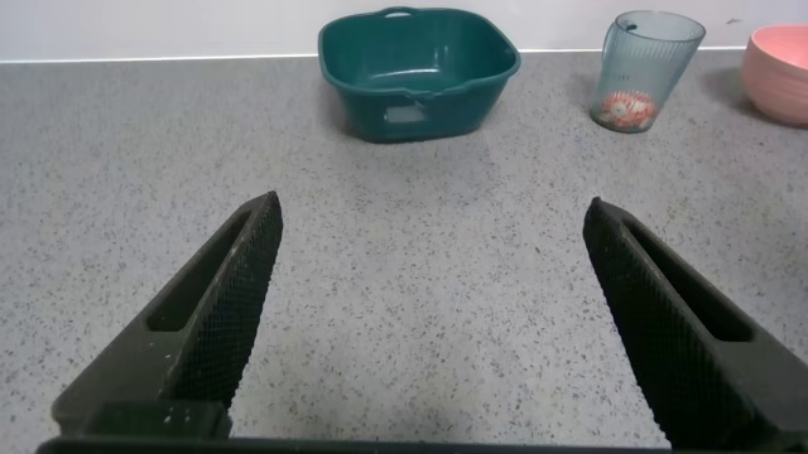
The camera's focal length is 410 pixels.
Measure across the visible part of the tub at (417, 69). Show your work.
Real span ≈ 19.8 cm
Edges: (328, 82), (521, 62)
Apparent span = √((521 − 328)² + (82 − 62)²) = 194 px
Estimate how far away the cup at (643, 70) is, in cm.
41.5
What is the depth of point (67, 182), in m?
0.417
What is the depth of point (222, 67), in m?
0.599
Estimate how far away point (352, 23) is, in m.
0.511
